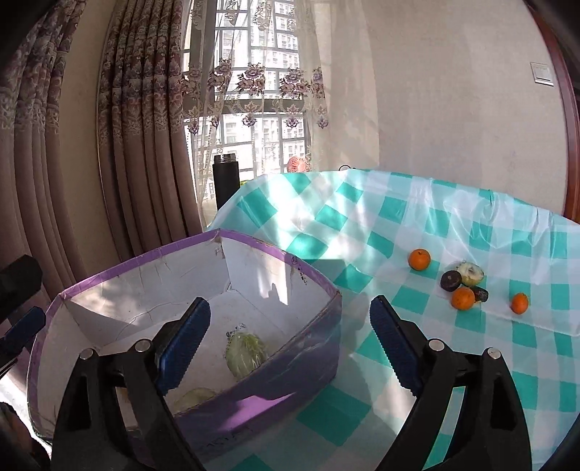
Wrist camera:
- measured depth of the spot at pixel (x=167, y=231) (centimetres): 76
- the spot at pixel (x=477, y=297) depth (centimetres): 27
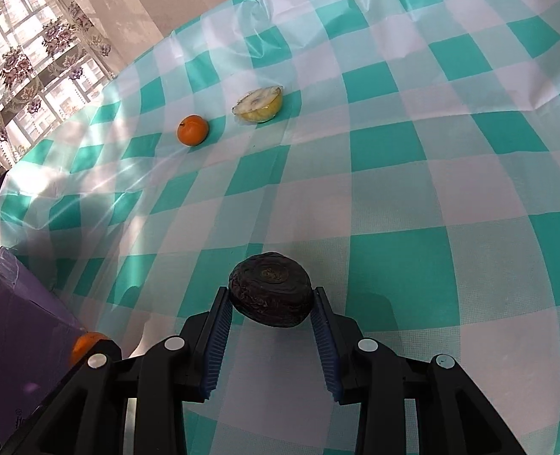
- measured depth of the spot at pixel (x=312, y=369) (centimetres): 11
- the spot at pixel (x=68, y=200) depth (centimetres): 30
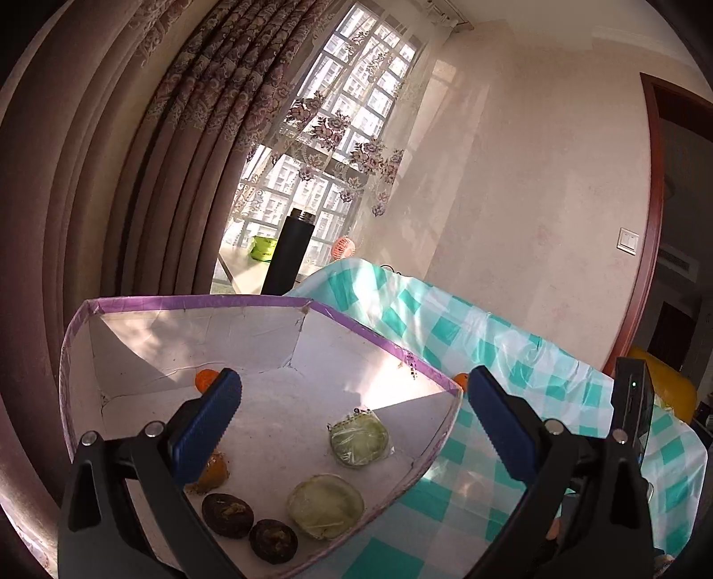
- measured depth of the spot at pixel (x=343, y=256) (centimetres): 97
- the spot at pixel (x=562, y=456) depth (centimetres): 5
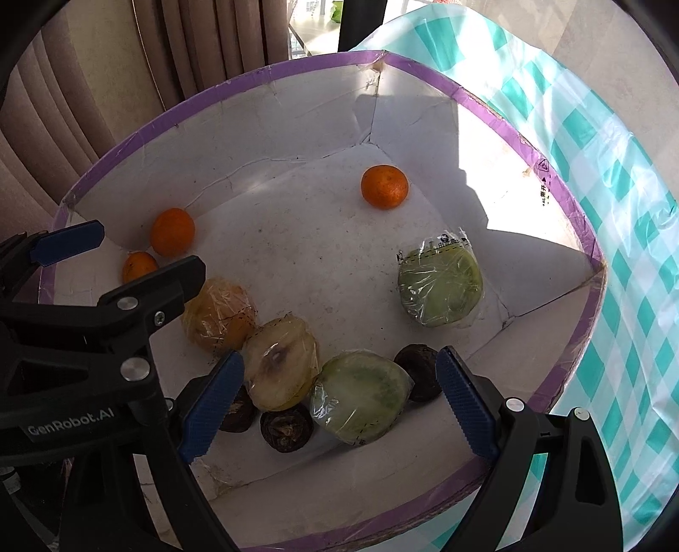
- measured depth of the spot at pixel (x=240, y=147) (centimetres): 20
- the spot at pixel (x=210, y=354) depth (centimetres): 18
